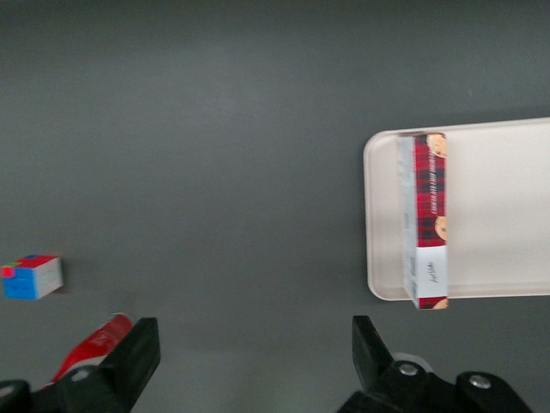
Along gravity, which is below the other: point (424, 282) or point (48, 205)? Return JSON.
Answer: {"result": "point (48, 205)"}
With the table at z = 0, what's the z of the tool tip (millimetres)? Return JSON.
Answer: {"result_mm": 369}
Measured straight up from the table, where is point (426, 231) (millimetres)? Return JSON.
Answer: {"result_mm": 88}
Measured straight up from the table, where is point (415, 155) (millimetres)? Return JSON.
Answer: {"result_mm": 88}
